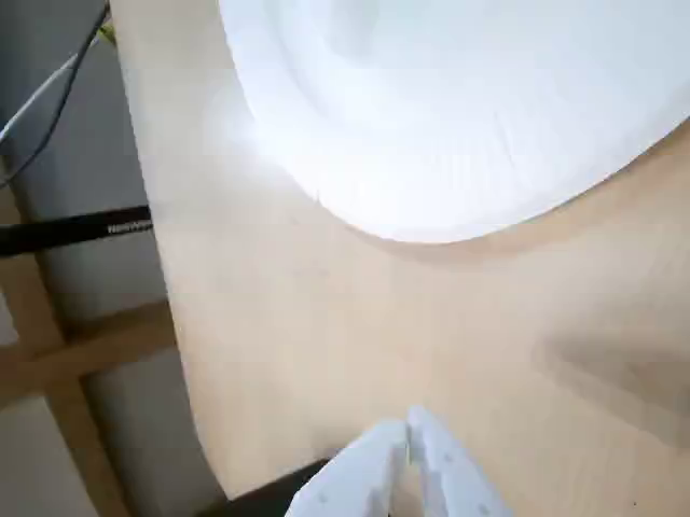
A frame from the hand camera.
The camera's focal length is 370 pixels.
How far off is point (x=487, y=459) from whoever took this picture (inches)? That's 5.4 in.
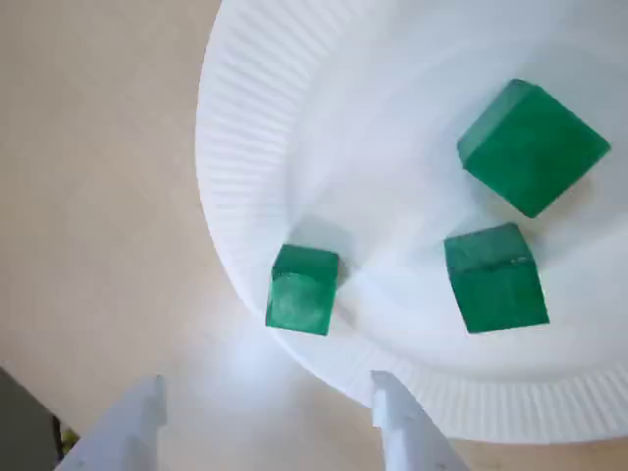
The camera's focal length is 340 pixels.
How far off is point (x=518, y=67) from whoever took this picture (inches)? That's 3.3 in.
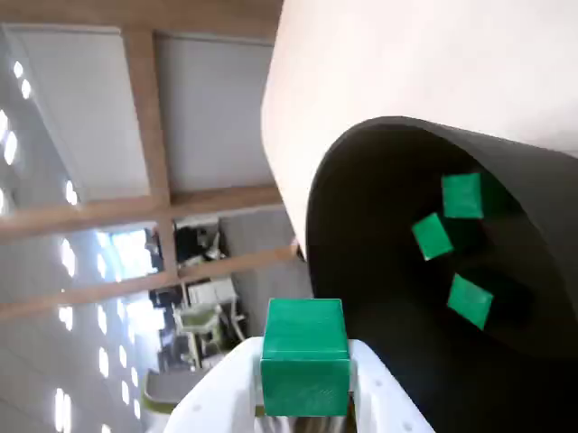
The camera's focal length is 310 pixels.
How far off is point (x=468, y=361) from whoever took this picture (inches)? That's 6.8 in.
